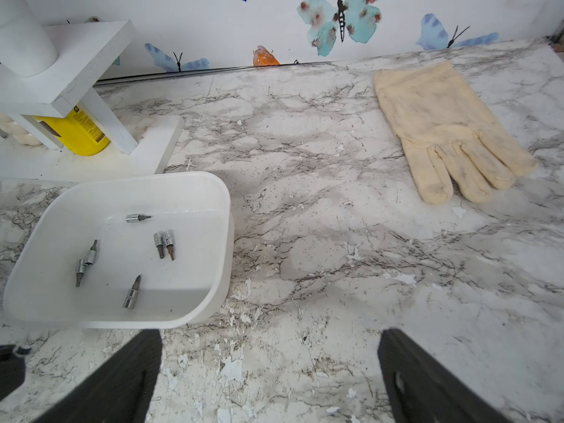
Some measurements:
### The length of the cream glove is what?
24.1cm end to end.

### I need to know which of the yellow container and the white stepped stand is farther from the camera.
The yellow container, I'd say.

### Which has the lower depth value, the cream glove or the white pot?
The white pot is the nearer one.

